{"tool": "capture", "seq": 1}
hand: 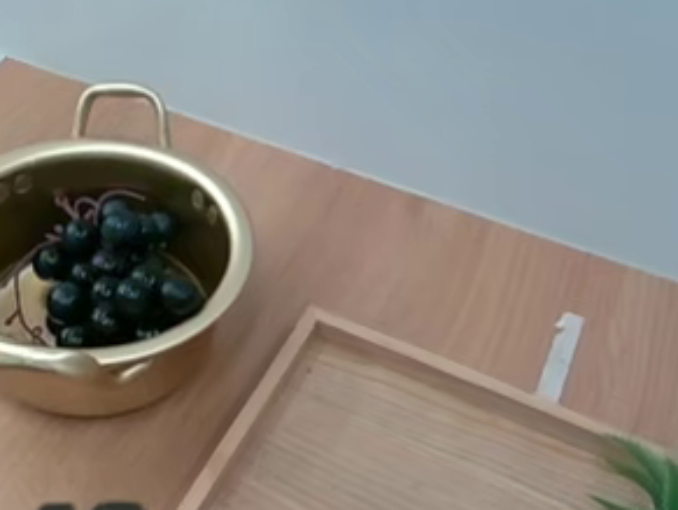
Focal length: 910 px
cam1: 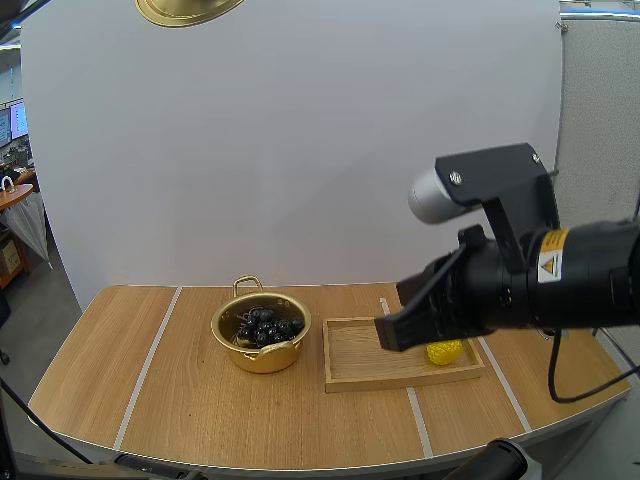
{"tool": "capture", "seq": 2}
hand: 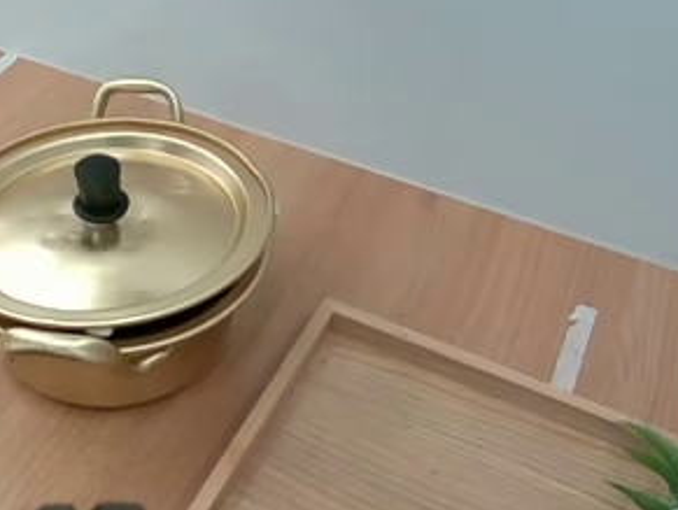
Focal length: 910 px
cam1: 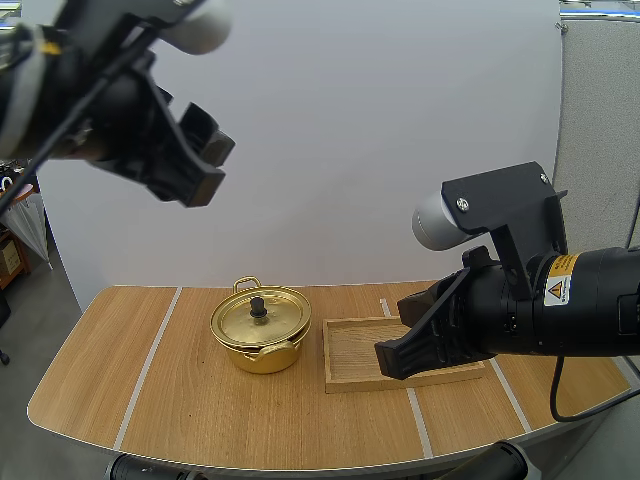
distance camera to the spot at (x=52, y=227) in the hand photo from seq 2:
43.1 centimeters
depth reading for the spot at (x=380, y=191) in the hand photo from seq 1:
60.5 centimeters
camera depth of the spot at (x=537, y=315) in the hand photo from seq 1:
54.0 centimeters
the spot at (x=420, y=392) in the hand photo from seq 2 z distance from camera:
47.4 centimeters
